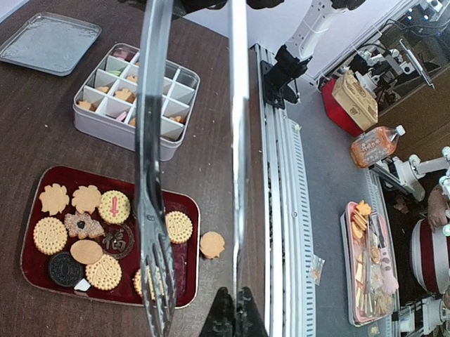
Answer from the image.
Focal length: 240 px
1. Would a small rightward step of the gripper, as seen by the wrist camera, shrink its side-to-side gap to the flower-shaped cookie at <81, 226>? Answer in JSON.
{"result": "no"}
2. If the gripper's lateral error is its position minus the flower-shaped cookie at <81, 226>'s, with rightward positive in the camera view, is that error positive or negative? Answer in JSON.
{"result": "positive"}
